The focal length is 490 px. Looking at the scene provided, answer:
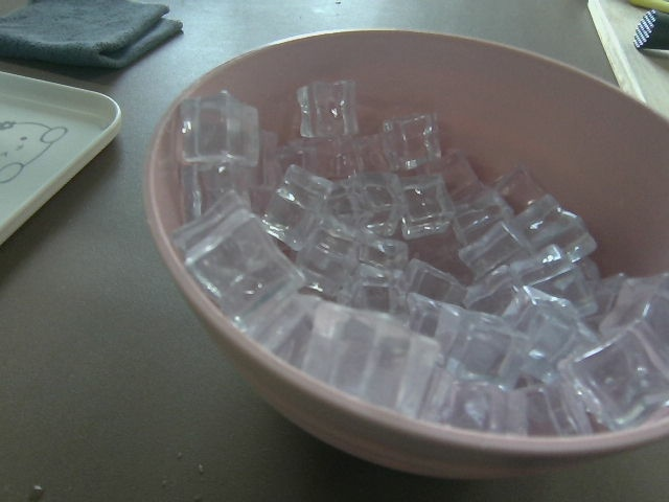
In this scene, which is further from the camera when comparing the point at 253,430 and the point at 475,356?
the point at 253,430

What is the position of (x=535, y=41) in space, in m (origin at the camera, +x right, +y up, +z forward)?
(0.198, 0.209, 0.478)

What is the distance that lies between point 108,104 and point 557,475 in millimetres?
330

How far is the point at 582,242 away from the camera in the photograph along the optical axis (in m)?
0.194

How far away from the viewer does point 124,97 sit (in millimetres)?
350

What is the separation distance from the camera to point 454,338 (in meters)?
0.153

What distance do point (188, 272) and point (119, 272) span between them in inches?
5.50

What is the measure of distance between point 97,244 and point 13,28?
25.9 centimetres

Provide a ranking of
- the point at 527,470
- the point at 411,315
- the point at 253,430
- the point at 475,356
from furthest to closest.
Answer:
the point at 253,430, the point at 411,315, the point at 475,356, the point at 527,470

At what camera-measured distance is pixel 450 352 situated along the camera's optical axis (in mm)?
152

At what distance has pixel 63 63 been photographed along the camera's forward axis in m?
0.370

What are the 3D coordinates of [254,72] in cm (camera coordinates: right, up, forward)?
(-3.3, 7.4, 20.0)

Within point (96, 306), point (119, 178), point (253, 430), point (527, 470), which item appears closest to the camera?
point (527, 470)

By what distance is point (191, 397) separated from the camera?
20.1 cm

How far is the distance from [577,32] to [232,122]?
0.468 meters

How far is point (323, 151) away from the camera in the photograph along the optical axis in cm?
22.7

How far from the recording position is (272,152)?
0.694 feet

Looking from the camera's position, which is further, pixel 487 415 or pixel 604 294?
pixel 604 294

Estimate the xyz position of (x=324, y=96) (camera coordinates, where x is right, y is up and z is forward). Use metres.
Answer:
(-0.005, 0.072, 0.222)

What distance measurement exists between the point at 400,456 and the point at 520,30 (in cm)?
49.5

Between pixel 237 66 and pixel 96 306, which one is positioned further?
pixel 96 306

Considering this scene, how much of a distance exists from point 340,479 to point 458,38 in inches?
7.79

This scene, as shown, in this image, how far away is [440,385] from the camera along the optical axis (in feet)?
0.405
